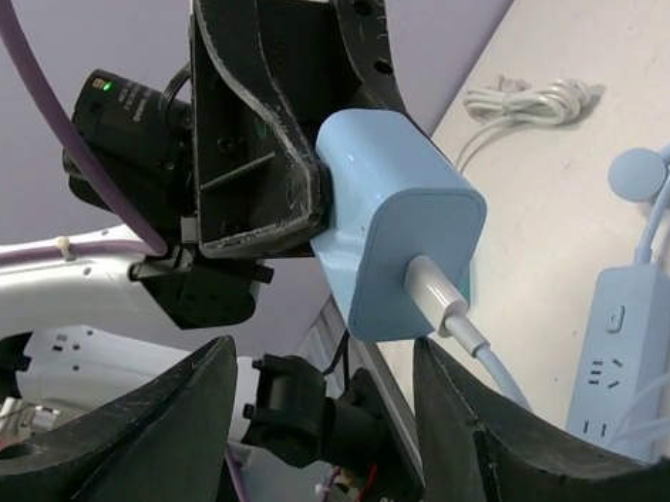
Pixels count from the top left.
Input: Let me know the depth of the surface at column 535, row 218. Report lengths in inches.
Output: It's about 19.8 in away.
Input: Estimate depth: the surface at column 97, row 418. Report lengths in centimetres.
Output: Around 9.0 cm.
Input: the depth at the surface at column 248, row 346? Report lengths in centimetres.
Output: I'd say 83.5 cm.
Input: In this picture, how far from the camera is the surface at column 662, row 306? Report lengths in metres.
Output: Around 0.336 m.
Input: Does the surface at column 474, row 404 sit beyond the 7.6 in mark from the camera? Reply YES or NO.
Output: NO
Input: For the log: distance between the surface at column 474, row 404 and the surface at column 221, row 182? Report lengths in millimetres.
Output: 127 mm or so.
